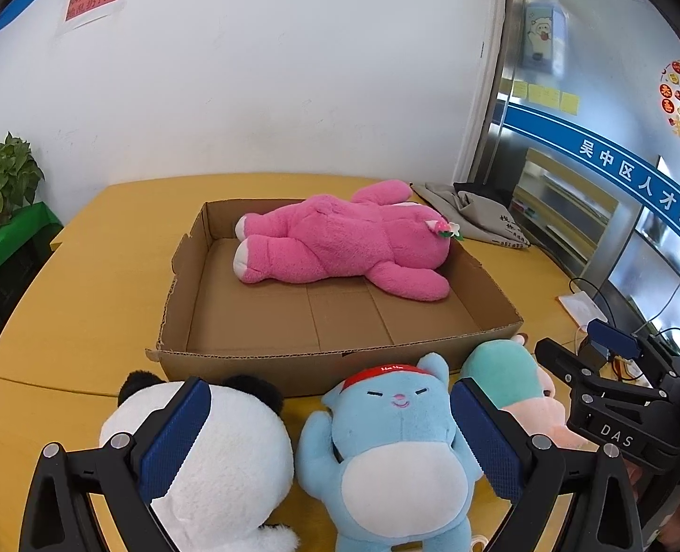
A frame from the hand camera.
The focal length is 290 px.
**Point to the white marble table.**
I'd need a view that shows the white marble table, and this one doesn't.

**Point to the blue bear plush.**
x=387, y=460

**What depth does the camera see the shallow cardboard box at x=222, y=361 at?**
It's 22.6 cm away.

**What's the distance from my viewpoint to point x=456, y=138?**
The camera is 96.6 cm from point x=456, y=138.

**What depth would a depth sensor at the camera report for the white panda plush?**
Around 14.2 cm.

